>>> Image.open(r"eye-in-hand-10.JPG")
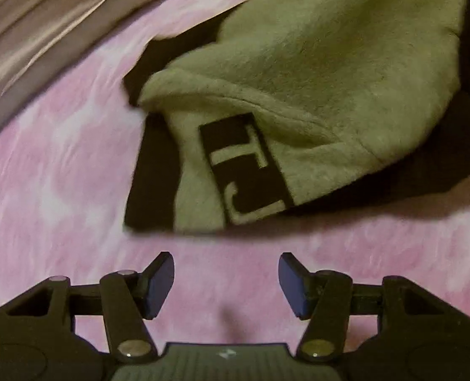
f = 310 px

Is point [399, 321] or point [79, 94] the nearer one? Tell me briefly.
The nearer one is point [399, 321].

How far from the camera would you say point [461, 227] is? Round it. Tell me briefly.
Maybe 17 cm.

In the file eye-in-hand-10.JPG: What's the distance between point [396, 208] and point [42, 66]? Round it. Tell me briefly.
The distance is about 53 cm.

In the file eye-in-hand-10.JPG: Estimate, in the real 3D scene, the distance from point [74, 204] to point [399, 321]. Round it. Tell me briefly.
They're about 31 cm apart.

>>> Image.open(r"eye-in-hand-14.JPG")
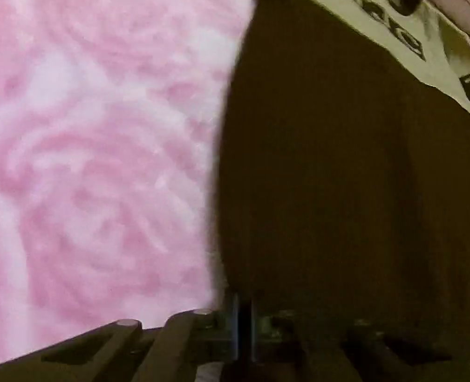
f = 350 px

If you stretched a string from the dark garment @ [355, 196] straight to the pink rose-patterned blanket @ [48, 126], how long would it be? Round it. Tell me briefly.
About 20 cm.

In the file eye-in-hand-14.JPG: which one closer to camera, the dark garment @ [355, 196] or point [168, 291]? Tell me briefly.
Point [168, 291], by the look of it.

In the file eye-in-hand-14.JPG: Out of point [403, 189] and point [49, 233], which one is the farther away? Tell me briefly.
Point [403, 189] is further.

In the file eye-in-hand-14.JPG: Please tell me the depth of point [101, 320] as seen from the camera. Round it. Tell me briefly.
Point [101, 320] sits about 14 cm away.

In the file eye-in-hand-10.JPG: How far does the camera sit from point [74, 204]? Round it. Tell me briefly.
I'd say 29 cm.

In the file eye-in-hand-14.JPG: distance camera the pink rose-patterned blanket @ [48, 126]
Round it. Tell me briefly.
Depth: 16 cm.

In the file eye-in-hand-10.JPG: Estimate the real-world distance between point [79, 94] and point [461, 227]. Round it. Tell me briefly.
It comes to 47 cm.

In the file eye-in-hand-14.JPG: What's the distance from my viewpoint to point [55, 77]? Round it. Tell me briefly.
It's about 17 cm away.

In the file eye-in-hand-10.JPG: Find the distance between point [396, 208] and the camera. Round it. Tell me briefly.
Roughly 20 cm from the viewpoint.

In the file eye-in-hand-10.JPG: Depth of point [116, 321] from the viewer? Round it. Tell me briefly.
About 7 cm from the camera.

